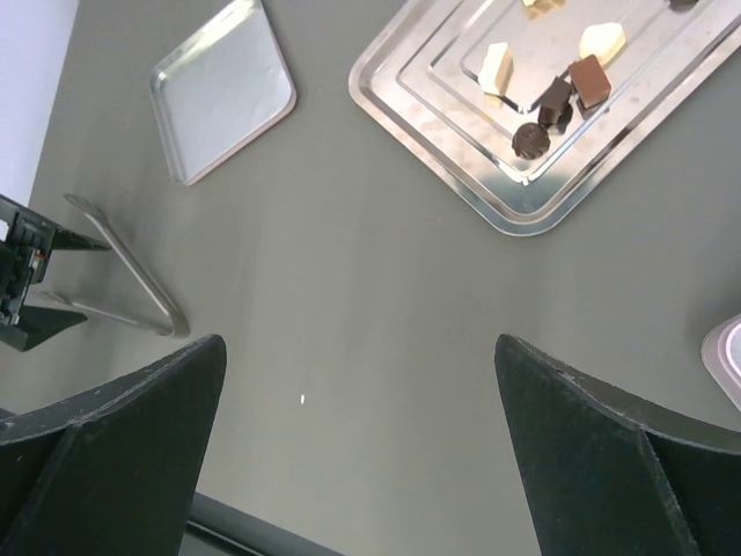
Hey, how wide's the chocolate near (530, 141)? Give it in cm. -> Around 2.8cm, I'd say.
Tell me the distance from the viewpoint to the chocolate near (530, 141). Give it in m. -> 0.359m.
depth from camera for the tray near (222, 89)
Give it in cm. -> 54.2cm from the camera.
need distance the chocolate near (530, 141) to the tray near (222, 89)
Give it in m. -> Around 0.375m.
